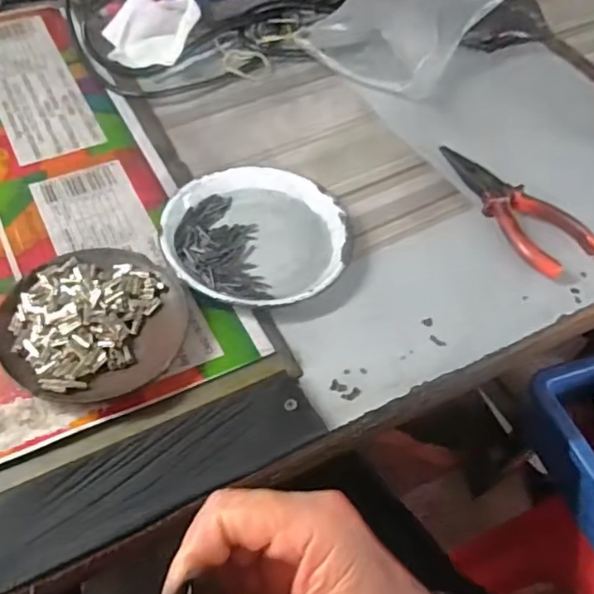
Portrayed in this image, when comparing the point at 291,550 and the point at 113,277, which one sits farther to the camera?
the point at 113,277

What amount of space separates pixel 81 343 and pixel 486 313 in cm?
27.0

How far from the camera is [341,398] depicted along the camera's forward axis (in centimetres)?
36.5

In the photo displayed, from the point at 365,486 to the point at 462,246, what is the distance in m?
0.245

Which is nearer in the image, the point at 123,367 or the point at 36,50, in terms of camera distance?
the point at 123,367

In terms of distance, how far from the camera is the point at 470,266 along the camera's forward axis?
441 mm

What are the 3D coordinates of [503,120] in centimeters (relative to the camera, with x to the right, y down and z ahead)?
(18.3, -15.4, 55.6)

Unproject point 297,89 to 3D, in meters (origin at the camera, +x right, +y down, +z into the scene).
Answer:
(-0.001, -0.185, 0.566)

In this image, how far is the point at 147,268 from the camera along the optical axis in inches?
15.62

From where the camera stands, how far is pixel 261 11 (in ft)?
1.988

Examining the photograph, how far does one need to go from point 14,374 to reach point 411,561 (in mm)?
395

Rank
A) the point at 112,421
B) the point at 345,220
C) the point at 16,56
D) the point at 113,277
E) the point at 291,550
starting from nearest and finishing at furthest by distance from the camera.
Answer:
the point at 291,550 → the point at 112,421 → the point at 113,277 → the point at 345,220 → the point at 16,56

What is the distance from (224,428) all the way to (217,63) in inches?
14.81

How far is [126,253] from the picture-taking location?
409 mm

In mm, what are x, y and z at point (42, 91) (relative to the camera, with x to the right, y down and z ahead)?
(-222, -175, 530)

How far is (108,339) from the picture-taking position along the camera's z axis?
0.359 m

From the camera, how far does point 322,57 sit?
57.6 centimetres

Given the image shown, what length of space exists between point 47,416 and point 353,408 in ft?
0.602

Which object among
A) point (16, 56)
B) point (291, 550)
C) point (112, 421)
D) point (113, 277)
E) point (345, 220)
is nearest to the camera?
point (291, 550)

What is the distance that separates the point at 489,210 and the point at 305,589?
349 millimetres

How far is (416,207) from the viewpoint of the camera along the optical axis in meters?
0.483

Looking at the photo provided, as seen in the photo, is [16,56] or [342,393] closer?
[342,393]

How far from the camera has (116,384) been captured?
1.126ft
